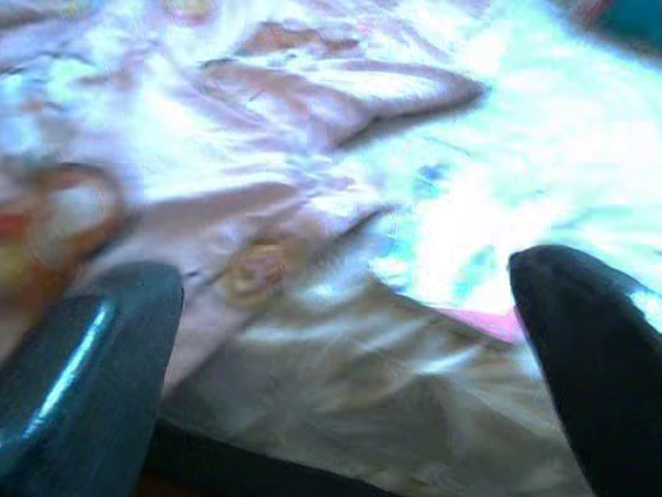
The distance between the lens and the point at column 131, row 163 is 44.2 cm.
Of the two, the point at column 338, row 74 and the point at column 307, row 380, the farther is the point at column 338, row 74.
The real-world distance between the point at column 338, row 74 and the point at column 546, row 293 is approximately 56.9 cm.
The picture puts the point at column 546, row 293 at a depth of 9.0 cm.
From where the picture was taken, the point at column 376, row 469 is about 53.5 cm away.
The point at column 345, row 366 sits 45.7 cm from the camera.
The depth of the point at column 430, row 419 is 46.5 cm.
